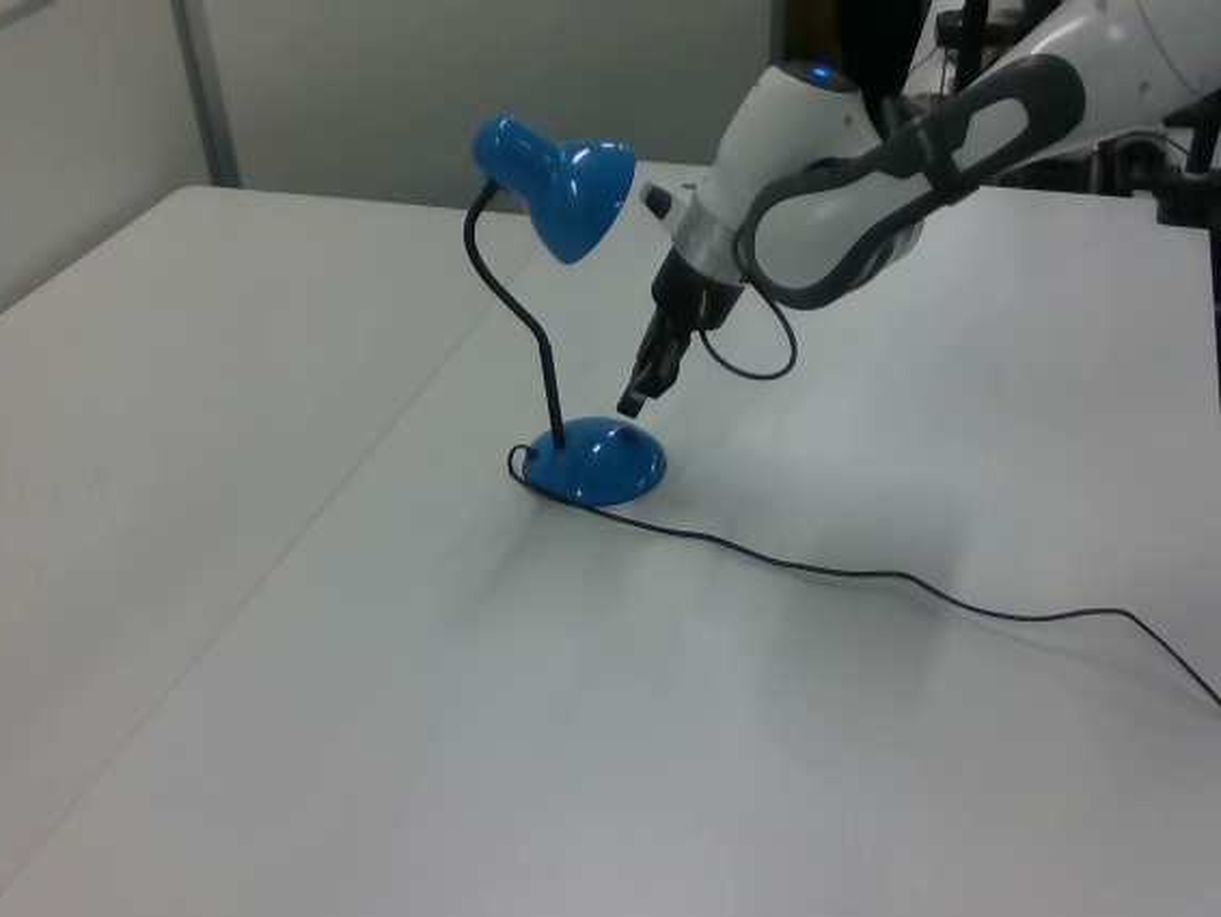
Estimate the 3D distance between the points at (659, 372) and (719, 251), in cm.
12.1
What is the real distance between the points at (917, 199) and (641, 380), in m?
0.327
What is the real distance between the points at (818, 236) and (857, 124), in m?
0.133
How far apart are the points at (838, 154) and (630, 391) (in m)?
0.301
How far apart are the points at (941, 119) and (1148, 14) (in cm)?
13.9
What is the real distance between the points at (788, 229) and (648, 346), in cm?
25.1
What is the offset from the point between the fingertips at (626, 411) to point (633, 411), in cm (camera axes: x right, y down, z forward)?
0.5, 0.1, -1.8
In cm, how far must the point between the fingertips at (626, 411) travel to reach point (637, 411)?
2.1
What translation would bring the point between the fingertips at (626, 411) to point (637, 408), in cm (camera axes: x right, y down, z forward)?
0.9, 0.0, -2.0
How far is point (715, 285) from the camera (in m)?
1.135
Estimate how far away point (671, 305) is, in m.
1.150
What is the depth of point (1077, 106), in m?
0.874
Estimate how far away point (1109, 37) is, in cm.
86.4
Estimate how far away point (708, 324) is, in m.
1.157
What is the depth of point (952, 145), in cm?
90.3
